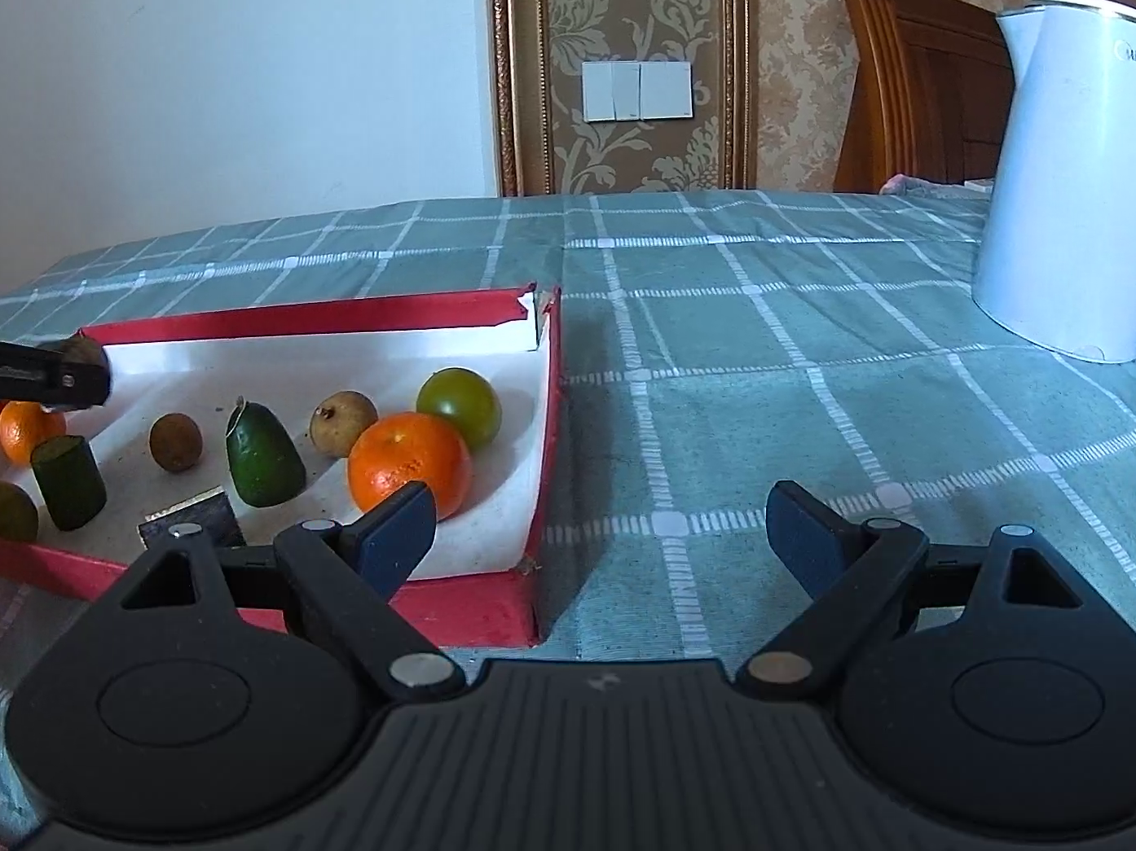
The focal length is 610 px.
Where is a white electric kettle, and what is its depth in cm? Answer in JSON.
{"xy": [1080, 244], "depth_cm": 28.8}
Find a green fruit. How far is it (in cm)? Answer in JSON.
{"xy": [455, 395], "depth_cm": 23.3}
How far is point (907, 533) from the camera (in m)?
0.085
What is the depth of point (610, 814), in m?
0.038
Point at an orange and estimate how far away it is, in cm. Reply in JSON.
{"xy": [406, 447], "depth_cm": 19.7}
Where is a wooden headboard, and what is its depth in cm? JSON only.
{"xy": [935, 83], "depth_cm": 95.3}
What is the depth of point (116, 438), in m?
0.243
